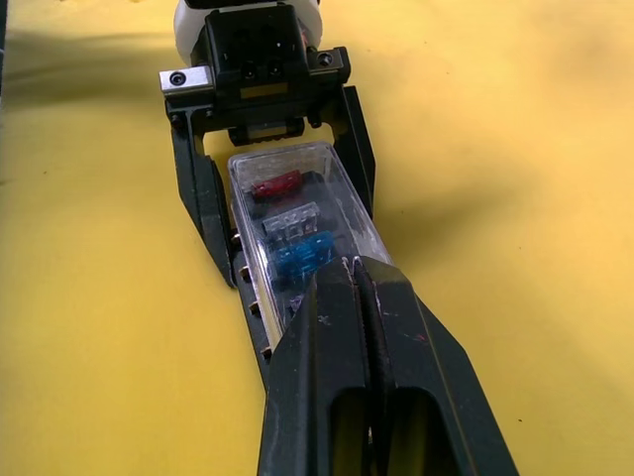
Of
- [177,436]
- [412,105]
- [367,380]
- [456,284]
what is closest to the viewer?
[367,380]

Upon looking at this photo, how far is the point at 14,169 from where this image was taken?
197 mm

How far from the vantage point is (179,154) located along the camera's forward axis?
16.1cm

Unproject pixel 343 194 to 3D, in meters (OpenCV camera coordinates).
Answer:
(0.010, -0.015, 0.146)

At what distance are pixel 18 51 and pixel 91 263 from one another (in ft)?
0.640

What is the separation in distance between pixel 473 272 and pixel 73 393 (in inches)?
6.09

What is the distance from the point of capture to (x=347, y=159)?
6.74 inches

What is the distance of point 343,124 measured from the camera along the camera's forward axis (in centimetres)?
17.4

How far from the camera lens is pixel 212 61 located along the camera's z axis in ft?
0.488

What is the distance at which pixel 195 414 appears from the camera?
0.128m

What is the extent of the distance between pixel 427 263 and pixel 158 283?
0.110m

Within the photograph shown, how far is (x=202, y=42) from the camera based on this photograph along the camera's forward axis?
0.159 meters

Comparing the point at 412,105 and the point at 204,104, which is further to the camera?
the point at 412,105

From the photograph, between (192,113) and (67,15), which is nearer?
(192,113)

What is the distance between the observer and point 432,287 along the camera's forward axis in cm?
15.6

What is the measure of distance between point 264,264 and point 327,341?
0.069 m

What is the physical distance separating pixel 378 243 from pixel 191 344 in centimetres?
7.7

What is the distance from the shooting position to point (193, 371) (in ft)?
0.448

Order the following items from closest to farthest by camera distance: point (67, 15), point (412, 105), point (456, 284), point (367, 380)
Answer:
point (367, 380) < point (456, 284) < point (412, 105) < point (67, 15)

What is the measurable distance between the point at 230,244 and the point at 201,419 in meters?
0.064

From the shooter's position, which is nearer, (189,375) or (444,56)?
(189,375)

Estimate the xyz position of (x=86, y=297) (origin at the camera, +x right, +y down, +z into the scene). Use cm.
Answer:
(-9.1, 2.5, 15.4)

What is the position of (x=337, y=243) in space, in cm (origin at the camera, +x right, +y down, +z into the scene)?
(0.7, 0.3, 13.5)
